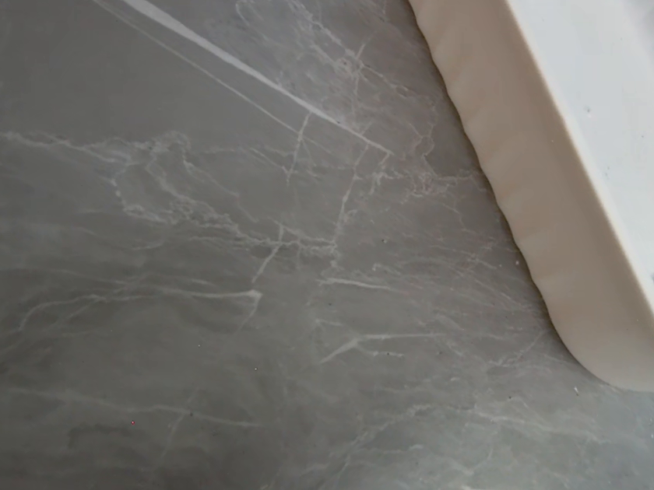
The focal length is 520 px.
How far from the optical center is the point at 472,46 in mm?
179

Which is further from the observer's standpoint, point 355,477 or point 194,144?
point 194,144

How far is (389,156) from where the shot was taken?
201mm

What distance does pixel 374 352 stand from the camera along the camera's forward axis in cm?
17.9

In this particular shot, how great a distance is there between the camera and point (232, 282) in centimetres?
17.8

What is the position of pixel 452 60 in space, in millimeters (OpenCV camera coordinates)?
(49, -67, 195)

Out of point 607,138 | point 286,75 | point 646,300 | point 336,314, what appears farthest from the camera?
point 607,138

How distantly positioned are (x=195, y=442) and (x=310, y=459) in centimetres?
3.3

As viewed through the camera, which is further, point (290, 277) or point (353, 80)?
point (353, 80)

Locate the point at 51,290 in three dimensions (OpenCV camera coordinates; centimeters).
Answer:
(-7.2, 1.2, 16.8)

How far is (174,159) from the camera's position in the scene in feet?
0.606

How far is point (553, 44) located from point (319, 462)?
20.1 cm

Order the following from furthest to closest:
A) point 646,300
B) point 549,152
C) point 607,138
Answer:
point 607,138
point 549,152
point 646,300

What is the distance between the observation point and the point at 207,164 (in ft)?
0.612

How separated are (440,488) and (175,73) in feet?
0.515

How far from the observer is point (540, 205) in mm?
169

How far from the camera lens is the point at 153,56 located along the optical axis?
19.4 cm

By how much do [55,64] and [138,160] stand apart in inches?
1.43

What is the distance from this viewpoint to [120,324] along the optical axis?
0.554 ft

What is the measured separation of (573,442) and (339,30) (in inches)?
6.91

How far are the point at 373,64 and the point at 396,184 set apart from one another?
4.8cm

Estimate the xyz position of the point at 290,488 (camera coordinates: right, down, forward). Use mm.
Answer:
(-9, 67, 164)

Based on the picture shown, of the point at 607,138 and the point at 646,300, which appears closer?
the point at 646,300
